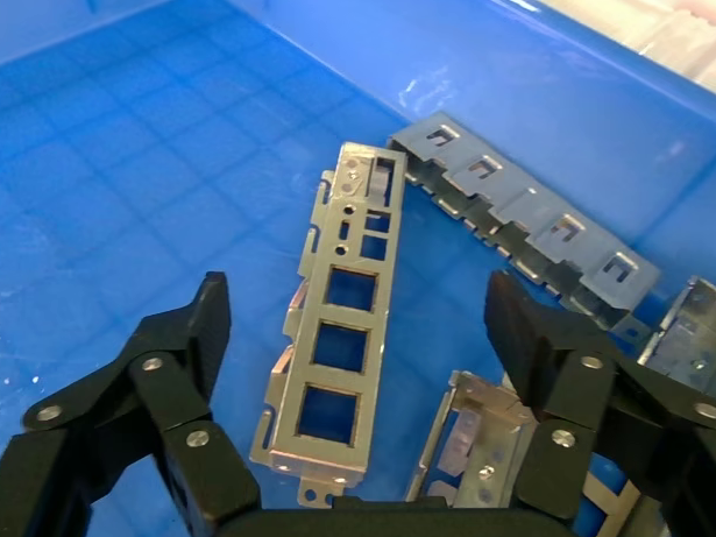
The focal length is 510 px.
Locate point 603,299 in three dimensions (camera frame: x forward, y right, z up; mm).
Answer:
(181, 85, -11)

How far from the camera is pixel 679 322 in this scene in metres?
0.178

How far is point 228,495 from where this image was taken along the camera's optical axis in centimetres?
7.7

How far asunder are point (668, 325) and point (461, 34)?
0.440 feet

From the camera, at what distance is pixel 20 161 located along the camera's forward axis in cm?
20.4

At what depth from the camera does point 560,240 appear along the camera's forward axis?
194 millimetres

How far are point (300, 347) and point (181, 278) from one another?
64mm

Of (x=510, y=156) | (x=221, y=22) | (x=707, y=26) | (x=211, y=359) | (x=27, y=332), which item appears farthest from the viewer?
(x=707, y=26)

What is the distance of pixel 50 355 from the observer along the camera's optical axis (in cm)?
16.1

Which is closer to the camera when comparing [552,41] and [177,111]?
[552,41]

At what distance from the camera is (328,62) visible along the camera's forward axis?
26.1 cm

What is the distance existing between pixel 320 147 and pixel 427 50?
62 mm

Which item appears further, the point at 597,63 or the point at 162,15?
the point at 162,15

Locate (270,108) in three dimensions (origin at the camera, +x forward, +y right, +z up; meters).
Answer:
(0.239, -0.042, 0.076)

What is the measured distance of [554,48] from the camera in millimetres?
186

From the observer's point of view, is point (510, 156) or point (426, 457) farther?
point (510, 156)

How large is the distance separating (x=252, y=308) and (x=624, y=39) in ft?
0.984

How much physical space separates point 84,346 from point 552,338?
0.145 meters

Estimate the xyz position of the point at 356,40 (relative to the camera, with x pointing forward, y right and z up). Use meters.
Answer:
(0.244, -0.001, 0.110)

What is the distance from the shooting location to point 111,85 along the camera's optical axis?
236 mm

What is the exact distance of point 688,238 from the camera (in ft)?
0.614

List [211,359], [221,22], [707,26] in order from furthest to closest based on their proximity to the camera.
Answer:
[707,26] > [221,22] > [211,359]

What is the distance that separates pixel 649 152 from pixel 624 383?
0.104 meters
